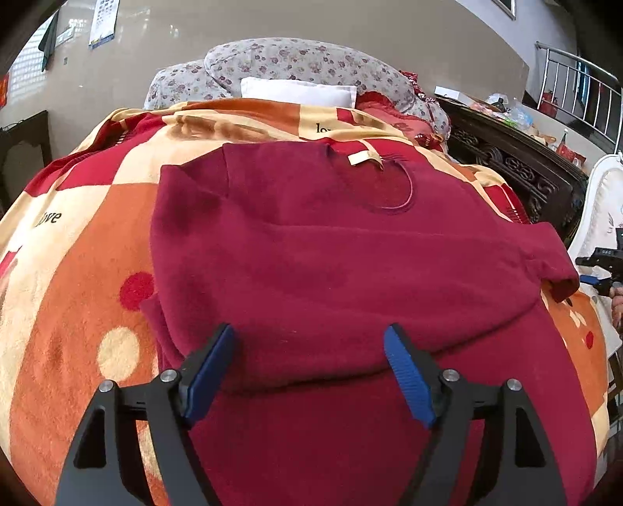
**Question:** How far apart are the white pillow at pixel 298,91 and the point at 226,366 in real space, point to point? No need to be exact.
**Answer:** approx. 85 centimetres

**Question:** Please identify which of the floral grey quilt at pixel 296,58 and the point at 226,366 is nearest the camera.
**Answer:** the point at 226,366

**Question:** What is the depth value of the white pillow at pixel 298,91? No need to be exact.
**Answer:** approx. 66 centimetres

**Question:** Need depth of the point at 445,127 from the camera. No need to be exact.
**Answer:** approx. 90 centimetres

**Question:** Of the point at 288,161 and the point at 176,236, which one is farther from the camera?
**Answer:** the point at 288,161

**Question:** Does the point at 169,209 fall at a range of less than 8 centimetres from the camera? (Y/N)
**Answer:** N

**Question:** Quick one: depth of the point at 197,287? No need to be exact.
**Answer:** approx. 13 centimetres

